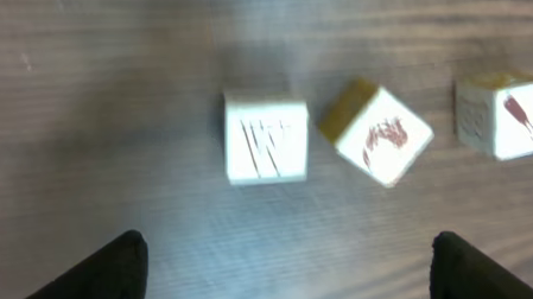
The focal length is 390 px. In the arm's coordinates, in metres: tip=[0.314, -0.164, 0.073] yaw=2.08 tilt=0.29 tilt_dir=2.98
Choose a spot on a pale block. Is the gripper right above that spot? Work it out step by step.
Pale block: pixel (265, 120)
Where the gripper would land: (255, 173)
Error right in the image ≈ 0.003 m
Error up in the image ≈ 0.020 m
Image right, in the arm's axes = (cos(yaw), sin(yaw)) = (cos(2.08), sin(2.08)) = (-0.487, 0.873)
Image up, in the arm's axes = (-sin(yaw), cos(yaw)) = (-0.873, -0.487)
Move = error right × image right + error up × image up = 0.003 × (-0.487, 0.873) + 0.020 × (-0.873, -0.487) = (-0.019, -0.007) m
Target = tip + move = (0.314, -0.164) + (-0.019, -0.007) = (0.295, -0.171) m
Distance to move = √((-0.019)² + (-0.007)²) = 0.02025 m
Lined up (within 0.02 m)? 0.02025 ≥ 0.02, so no
